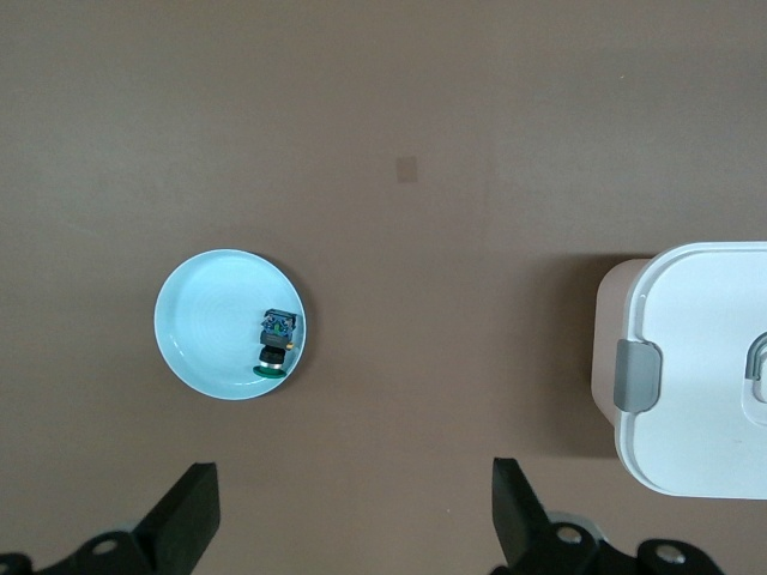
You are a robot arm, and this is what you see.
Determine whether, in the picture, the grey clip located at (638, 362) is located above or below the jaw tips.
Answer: Above.
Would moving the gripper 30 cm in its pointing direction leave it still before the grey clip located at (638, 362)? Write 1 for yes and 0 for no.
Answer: 0
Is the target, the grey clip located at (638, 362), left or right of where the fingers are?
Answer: Right.
